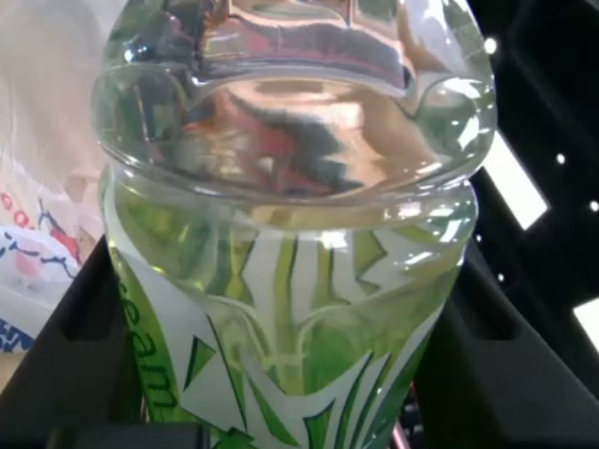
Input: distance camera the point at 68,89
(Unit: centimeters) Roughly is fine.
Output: 34
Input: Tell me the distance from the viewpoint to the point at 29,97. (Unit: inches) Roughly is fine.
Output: 13
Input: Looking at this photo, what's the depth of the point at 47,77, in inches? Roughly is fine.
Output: 13
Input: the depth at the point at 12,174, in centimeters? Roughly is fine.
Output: 28
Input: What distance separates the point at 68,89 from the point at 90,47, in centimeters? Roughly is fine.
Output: 4
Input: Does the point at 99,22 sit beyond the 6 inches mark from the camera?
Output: yep
